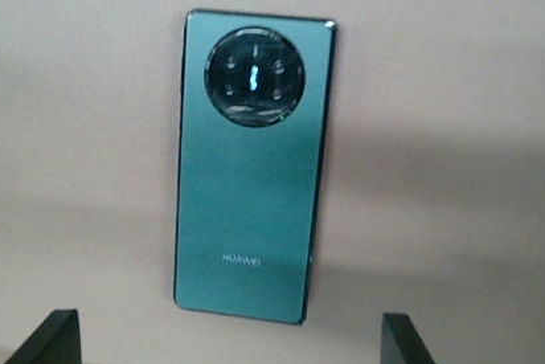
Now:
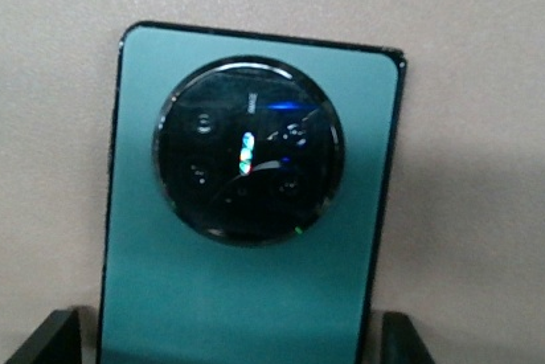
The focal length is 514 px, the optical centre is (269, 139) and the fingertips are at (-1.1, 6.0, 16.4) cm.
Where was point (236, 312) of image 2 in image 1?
[249, 169]
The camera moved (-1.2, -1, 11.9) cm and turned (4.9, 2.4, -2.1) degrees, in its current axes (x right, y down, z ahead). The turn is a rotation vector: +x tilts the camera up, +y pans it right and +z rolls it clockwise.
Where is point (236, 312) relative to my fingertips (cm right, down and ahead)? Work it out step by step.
Match in image 1: (249, 169)
Lens distortion: small
Without the rotation = (249, 169) rotated by (-4.9, -2.4, 2.1) degrees = (225, 212)
Shift in y = 212 - 312 = -100 px
Pixels from centre = 212 - 139 = 73 px
Depth = (focal length * move down - pixels from centre * move ahead) / shift = (514 * (-1) - 73 * 11.9) / (-100) = (-514 - 868.7) / (-100) = -1382.7 / (-100) = 13.8 cm
Right of the camera = (x - centre x) * depth / focal length = (236 - 269) * 13.8 / 514 = -0.9 cm
Down from the camera = (y - centre y) * depth / focal length = (312 - 139) * 13.8 / 514 = 4.6 cm
Offset = (right, down, depth) - fingertips = (-0.9, 4.6, 13.8) - (-1.1, 6.0, 16.4) = (0.2, -1.4, -2.6) cm
Between the fingers? maybe
